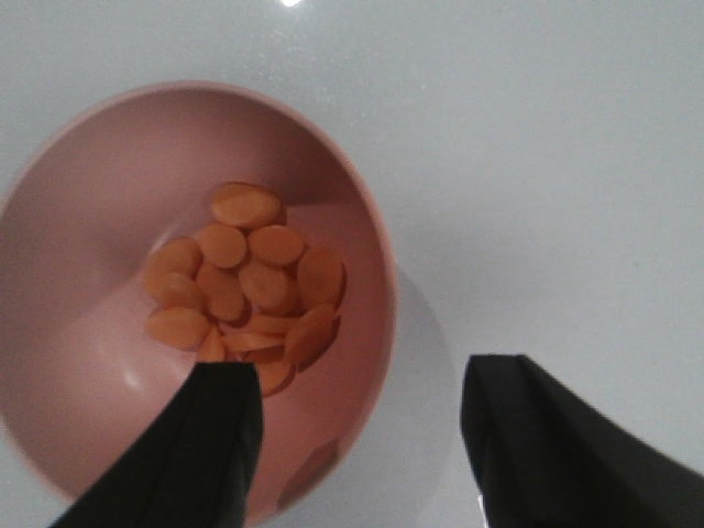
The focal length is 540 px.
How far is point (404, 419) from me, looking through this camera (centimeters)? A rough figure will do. 21 cm.
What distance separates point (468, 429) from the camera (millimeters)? 108 mm.
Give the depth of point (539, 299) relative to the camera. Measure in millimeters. 208 mm.
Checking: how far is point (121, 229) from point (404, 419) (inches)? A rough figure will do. 5 in.
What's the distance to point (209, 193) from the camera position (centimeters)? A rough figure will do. 21 cm.
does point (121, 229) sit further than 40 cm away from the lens Nope.
